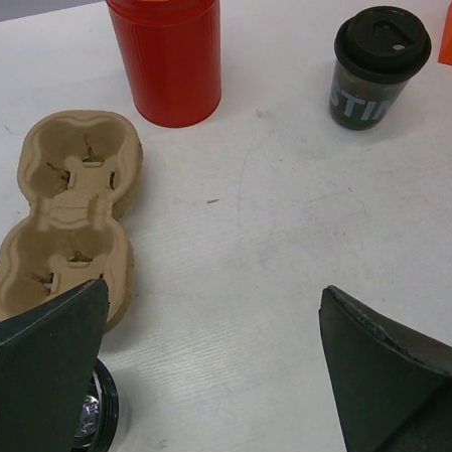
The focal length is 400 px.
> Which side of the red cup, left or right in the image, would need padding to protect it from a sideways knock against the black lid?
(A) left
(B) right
(B)
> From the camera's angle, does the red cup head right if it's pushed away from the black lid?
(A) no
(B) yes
(A)
